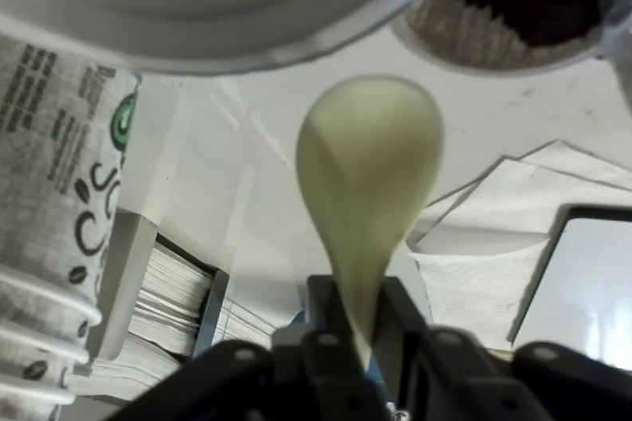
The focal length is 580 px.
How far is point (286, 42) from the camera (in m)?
0.126
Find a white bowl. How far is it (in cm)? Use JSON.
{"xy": [211, 30], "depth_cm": 13.5}
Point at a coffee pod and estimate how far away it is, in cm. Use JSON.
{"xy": [496, 30], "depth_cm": 12.5}
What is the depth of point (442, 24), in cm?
12.5
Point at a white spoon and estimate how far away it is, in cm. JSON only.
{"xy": [369, 147], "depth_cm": 15.3}
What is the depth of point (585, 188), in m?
0.249
